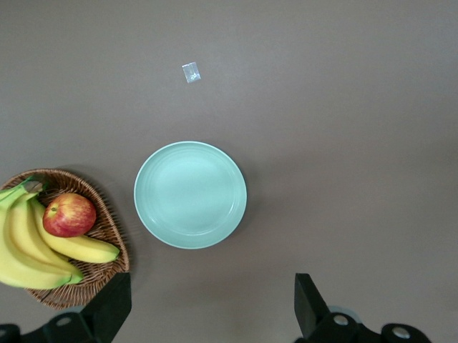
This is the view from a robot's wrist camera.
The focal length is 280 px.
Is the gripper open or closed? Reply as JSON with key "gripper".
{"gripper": "open"}

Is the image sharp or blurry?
The image is fairly sharp, with soft shadows.

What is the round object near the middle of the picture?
A pale mint-green plate

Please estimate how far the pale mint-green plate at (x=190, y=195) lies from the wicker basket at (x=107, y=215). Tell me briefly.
Around 14.7 cm.

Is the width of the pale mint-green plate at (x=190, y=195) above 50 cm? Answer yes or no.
no

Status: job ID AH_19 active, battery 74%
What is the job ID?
AH_19

